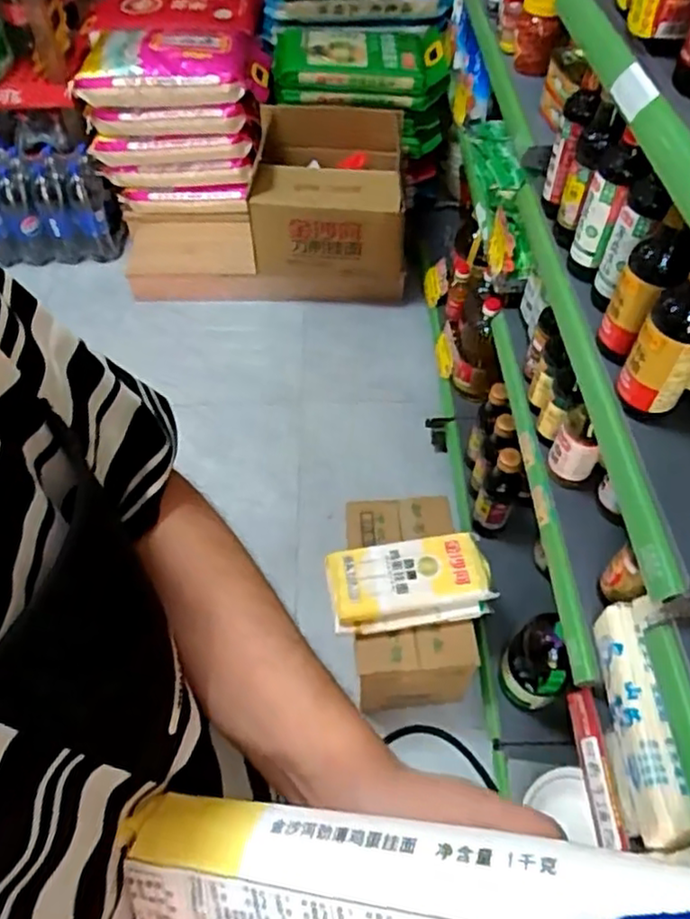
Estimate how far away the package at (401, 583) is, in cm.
112.6
